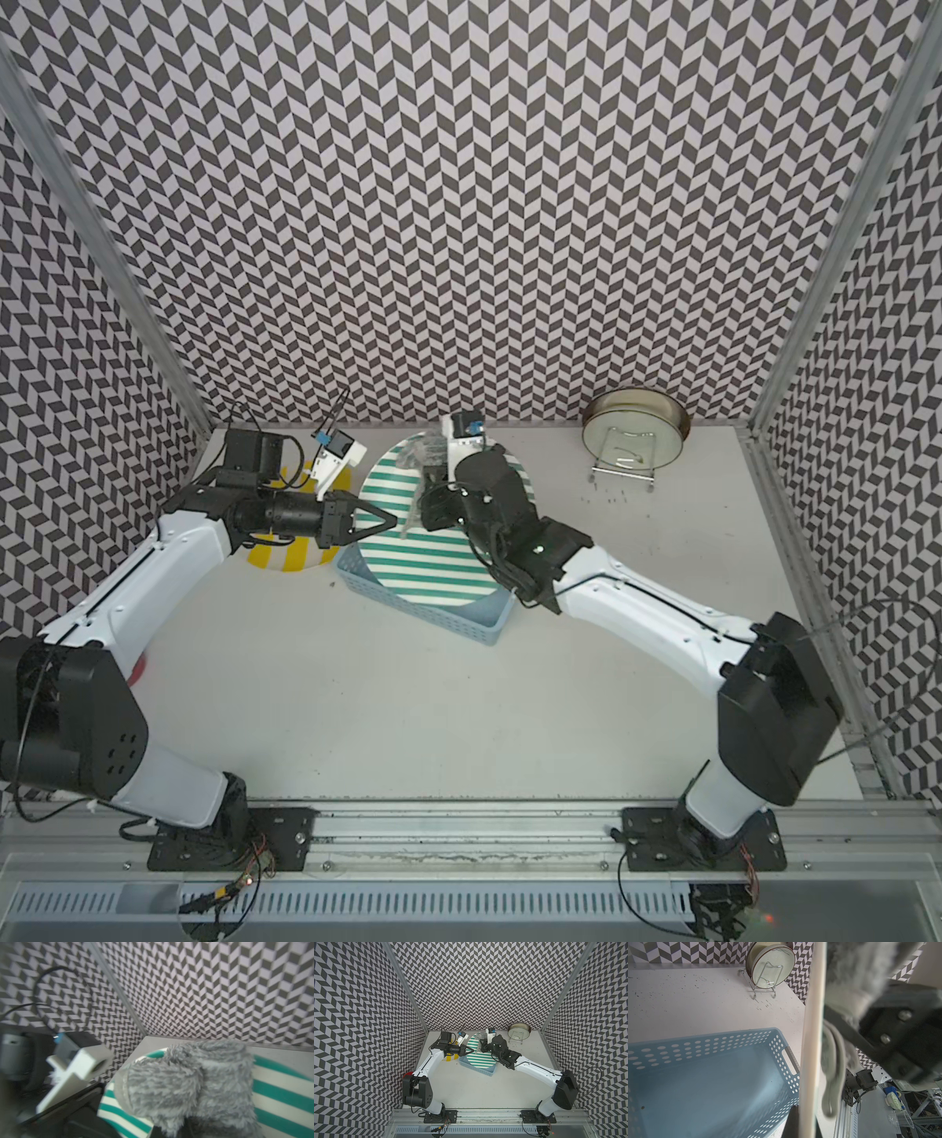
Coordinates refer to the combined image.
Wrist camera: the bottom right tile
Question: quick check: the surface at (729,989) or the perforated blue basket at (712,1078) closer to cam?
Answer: perforated blue basket at (712,1078)

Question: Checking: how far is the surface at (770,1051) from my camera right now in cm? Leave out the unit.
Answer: 37.1

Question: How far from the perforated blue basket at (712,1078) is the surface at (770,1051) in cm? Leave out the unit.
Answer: 16.9

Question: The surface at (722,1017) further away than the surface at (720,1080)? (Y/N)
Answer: Y

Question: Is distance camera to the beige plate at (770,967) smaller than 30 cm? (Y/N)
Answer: N

